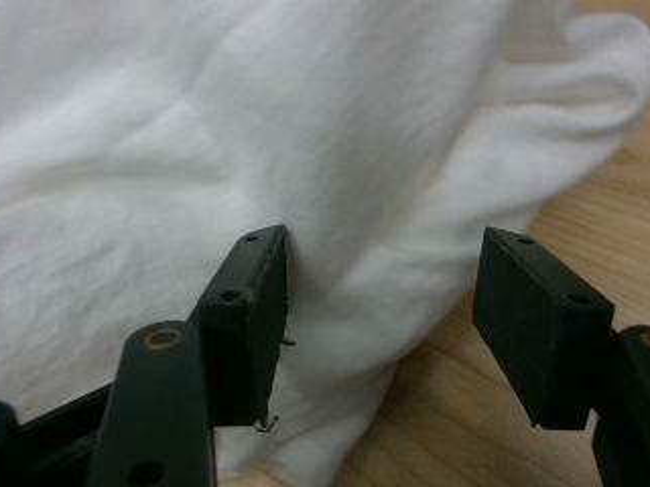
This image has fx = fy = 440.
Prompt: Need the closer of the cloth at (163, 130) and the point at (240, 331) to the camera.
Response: The point at (240, 331)

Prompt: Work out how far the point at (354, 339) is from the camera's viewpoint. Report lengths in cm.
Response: About 10 centimetres

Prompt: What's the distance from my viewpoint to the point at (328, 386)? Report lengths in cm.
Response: About 10 centimetres

